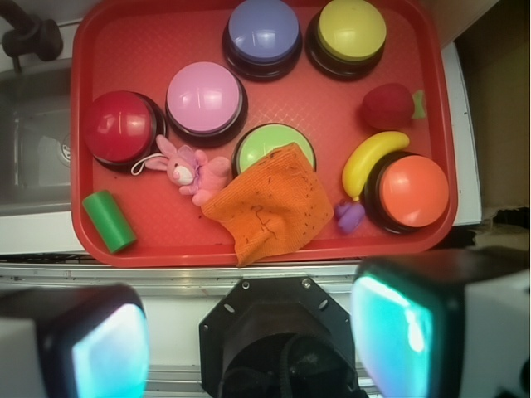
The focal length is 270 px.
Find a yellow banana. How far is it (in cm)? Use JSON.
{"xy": [371, 159], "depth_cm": 26.6}
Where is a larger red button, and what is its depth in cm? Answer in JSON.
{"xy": [118, 126], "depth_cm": 25.9}
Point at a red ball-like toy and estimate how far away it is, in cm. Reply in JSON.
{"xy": [387, 106], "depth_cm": 25.8}
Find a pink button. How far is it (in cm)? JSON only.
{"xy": [204, 98], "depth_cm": 25.8}
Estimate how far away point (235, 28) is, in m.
0.259
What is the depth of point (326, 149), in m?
0.286
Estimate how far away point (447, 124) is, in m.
0.277
